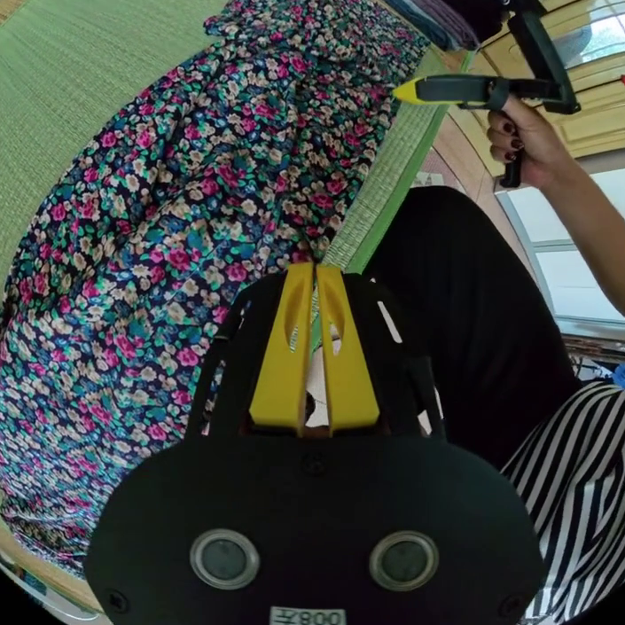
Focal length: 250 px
The depth of the surface at (101,279) is 18.0 centimetres.
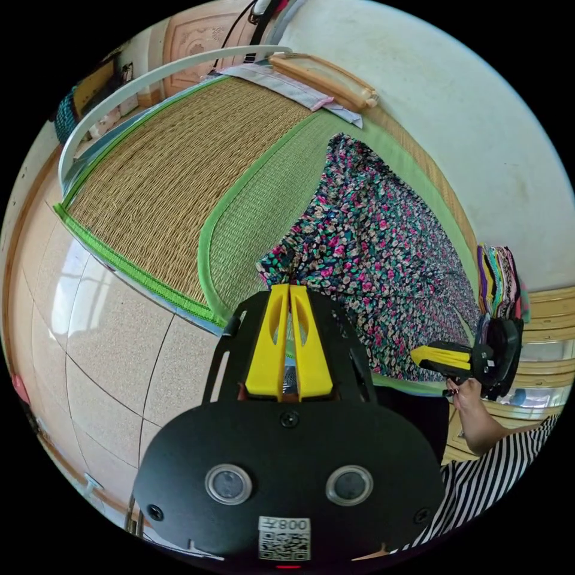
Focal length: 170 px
The depth of the surface at (288,157) is 24.6 centimetres.
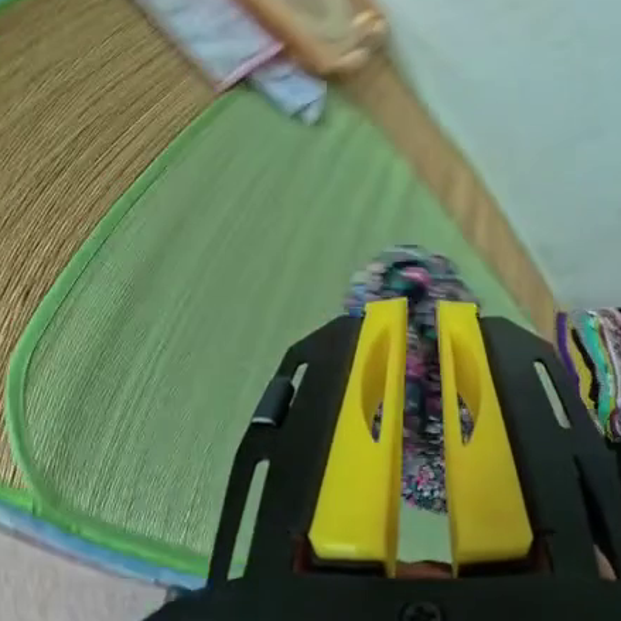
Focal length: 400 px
The depth of the surface at (348,567) is 6.2 centimetres.
